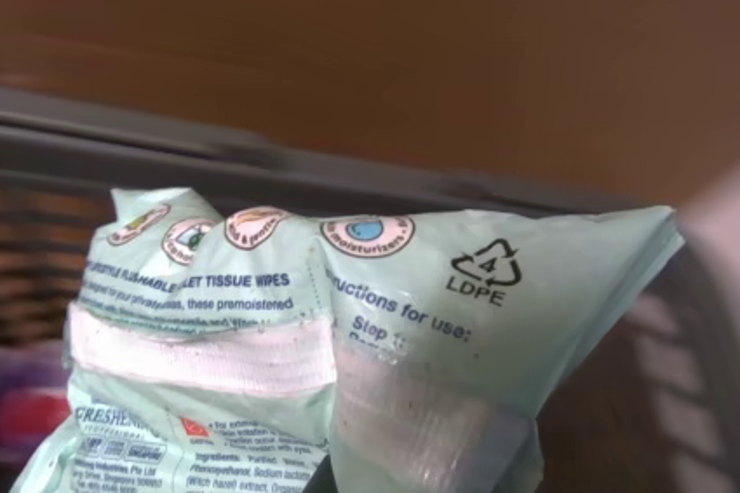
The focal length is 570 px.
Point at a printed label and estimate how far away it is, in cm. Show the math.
Position in the image: (368, 236)
Opposite edges: (326, 240), (412, 235)
Span in pixels = sqrt((412 - 326)^2 + (240 - 235)^2) = 86 px
Actual span: about 1.4 cm
Distance = focal length * actual span / span in pixels = 570 * 1.4 / 86 = 9.3 cm
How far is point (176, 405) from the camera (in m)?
0.110
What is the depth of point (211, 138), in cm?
25.6
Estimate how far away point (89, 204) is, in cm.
26.0
